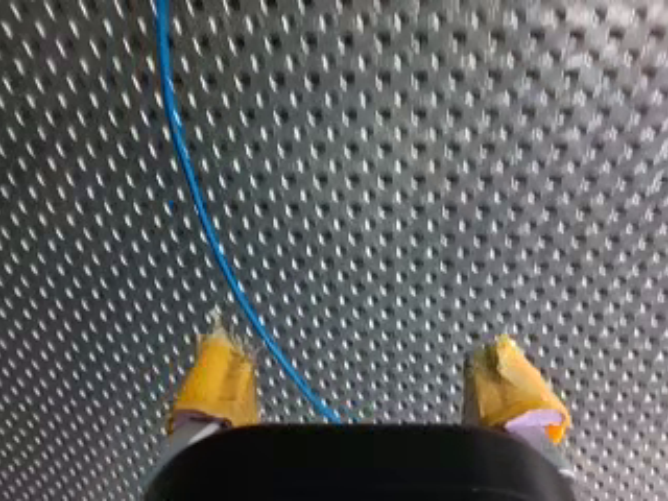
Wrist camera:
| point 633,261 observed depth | 394 mm. |
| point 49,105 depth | 385 mm. |
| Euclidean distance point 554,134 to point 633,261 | 105 mm. |
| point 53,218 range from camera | 429 mm. |
